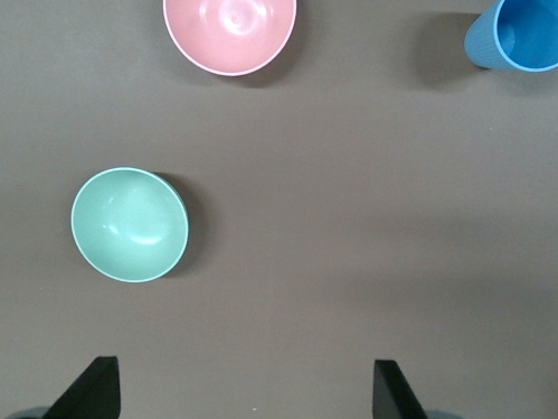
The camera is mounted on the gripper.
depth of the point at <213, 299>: 0.564 meters
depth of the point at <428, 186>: 0.518 meters
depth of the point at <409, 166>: 0.514 meters
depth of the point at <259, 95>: 0.506 meters
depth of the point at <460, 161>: 0.510 meters
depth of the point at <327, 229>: 0.535 meters
